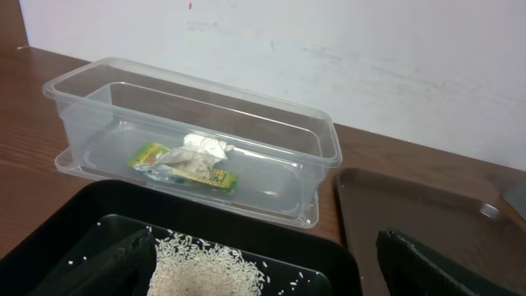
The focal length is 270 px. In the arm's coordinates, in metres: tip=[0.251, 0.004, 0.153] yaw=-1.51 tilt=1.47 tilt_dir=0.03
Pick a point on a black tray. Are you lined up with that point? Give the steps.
Black tray: pixel (57, 226)
Where the gripper would land if lowered vertically: below the picture
Offset right in the picture ≈ -0.144 m
Offset up in the picture ≈ 0.090 m
Picture right, in the arm's axes = (cos(yaw), sin(yaw)) = (cos(-1.51), sin(-1.51)) = (0.061, -0.998)
Picture up, in the arm's axes = (-sin(yaw), cos(yaw)) = (0.998, 0.061)
Move = offset right × picture right + offset up × picture up = -0.144 × (0.061, -0.998) + 0.090 × (0.998, 0.061) = (0.081, 0.149) m
Target = tip + move = (0.251, 0.004) + (0.081, 0.149) = (0.332, 0.153) m
Length of the move = √(0.081² + 0.149²) = 0.170 m
Lined up (within 0.02 m)? 0.170 ≥ 0.02, so no
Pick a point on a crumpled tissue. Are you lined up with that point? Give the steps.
Crumpled tissue: pixel (204, 148)
Where the gripper would land if lowered vertically: below the picture
Offset right in the picture ≈ -0.043 m
Offset up in the picture ≈ 0.177 m
Picture right, in the arm's axes = (cos(yaw), sin(yaw)) = (cos(-1.51), sin(-1.51)) = (0.061, -0.998)
Picture up, in the arm's axes = (-sin(yaw), cos(yaw)) = (0.998, 0.061)
Move = offset right × picture right + offset up × picture up = -0.043 × (0.061, -0.998) + 0.177 × (0.998, 0.061) = (0.174, 0.054) m
Target = tip + move = (0.251, 0.004) + (0.174, 0.054) = (0.425, 0.058) m
Length of the move = √(0.174² + 0.054²) = 0.182 m
Lined up (within 0.02 m)? 0.182 ≥ 0.02, so no
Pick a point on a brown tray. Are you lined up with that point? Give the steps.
Brown tray: pixel (427, 215)
Where the gripper would land if lowered vertically: below the picture
Offset right in the picture ≈ 0.301 m
Offset up in the picture ≈ 0.229 m
Picture right, in the arm's axes = (cos(yaw), sin(yaw)) = (cos(-1.51), sin(-1.51)) = (0.061, -0.998)
Picture up, in the arm's axes = (-sin(yaw), cos(yaw)) = (0.998, 0.061)
Move = offset right × picture right + offset up × picture up = 0.301 × (0.061, -0.998) + 0.229 × (0.998, 0.061) = (0.247, -0.286) m
Target = tip + move = (0.251, 0.004) + (0.247, -0.286) = (0.498, -0.282) m
Length of the move = √(0.247² + (-0.286)²) = 0.378 m
Lined up (within 0.02 m)? 0.378 ≥ 0.02, so no
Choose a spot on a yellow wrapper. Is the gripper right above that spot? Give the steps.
Yellow wrapper: pixel (164, 168)
Where the gripper would land if lowered vertically: below the picture
Offset right in the picture ≈ -0.084 m
Offset up in the picture ≈ 0.185 m
Picture right, in the arm's axes = (cos(yaw), sin(yaw)) = (cos(-1.51), sin(-1.51)) = (0.061, -0.998)
Picture up, in the arm's axes = (-sin(yaw), cos(yaw)) = (0.998, 0.061)
Move = offset right × picture right + offset up × picture up = -0.084 × (0.061, -0.998) + 0.185 × (0.998, 0.061) = (0.180, 0.095) m
Target = tip + move = (0.251, 0.004) + (0.180, 0.095) = (0.431, 0.099) m
Length of the move = √(0.180² + 0.095²) = 0.204 m
Lined up (within 0.02 m)? 0.204 ≥ 0.02, so no
